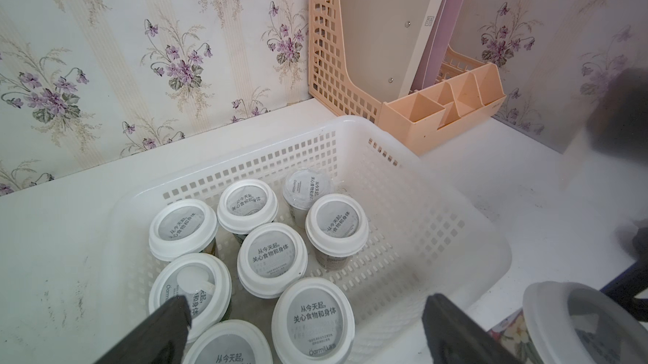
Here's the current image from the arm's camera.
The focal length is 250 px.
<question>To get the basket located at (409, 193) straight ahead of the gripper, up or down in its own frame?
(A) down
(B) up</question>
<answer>A</answer>
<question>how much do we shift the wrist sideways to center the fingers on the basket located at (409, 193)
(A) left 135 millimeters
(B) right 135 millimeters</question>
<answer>B</answer>
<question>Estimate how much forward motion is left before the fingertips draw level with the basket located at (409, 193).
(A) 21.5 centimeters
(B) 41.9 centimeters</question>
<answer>A</answer>
